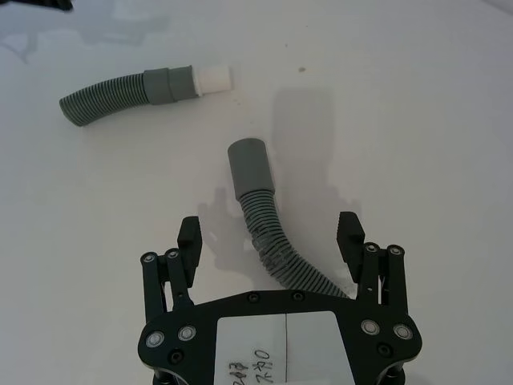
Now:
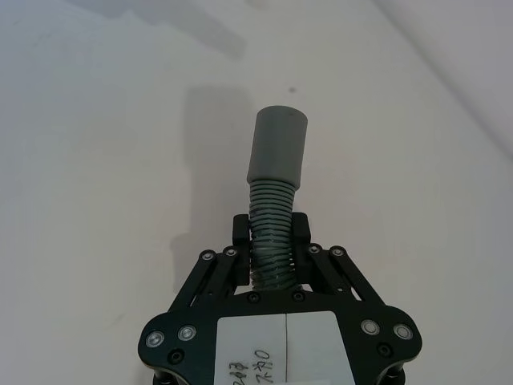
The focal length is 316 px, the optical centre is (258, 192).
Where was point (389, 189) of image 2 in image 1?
[396, 149]
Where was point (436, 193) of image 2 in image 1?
[449, 141]
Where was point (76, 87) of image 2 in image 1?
[115, 136]
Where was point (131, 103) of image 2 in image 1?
[156, 136]
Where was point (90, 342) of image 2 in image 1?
hidden
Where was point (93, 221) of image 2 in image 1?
[146, 234]
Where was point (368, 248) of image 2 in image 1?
[385, 208]
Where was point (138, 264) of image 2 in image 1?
hidden
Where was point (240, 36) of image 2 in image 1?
[231, 54]
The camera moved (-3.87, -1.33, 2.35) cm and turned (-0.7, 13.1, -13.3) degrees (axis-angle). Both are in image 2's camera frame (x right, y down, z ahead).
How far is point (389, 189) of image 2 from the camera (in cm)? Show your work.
Same point in image 1: (396, 149)
Lens distortion: small
Without the rotation = (396, 149) rotated by (0.7, -13.1, 13.3) degrees = (323, 171)
Shift in x = 323 − 389 = -66 px
Pixels from centre = 323 − 258 = 65 px
Depth = (focal length × move right − pixels from centre × move ahead) ÷ shift = (316 × (-3.87) − 65 × 2.35) ÷ (-66) = (-1222.92 − 152.75) ÷ (-66) = -1375.67 ÷ (-66) = 20.8 cm
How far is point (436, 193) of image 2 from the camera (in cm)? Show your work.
Same point in image 1: (449, 141)
Lens distortion: small
Without the rotation = (449, 141) rotated by (0.7, -13.1, 13.3) degrees = (368, 175)
Shift in x = 368 − 436 = -68 px
Pixels from centre = 368 − 258 = 110 px
Depth = (focal length × move right − pixels from centre × move ahead) ÷ shift = (316 × (-3.87) − 110 × 2.35) ÷ (-68) = (-1222.92 − 258.5) ÷ (-68) = -1481.42 ÷ (-68) = 21.8 cm
